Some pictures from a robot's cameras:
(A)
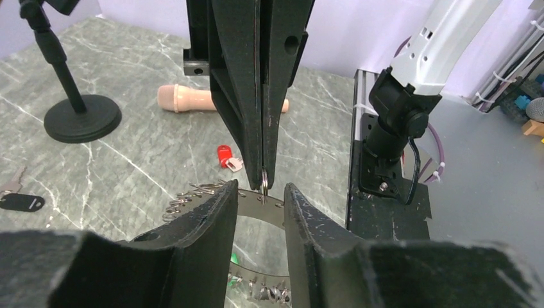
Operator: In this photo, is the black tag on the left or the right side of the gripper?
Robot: left
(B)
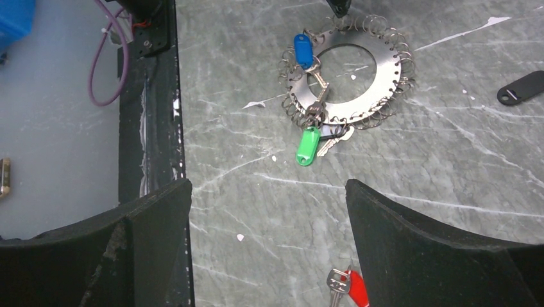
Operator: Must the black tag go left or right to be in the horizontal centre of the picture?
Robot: left
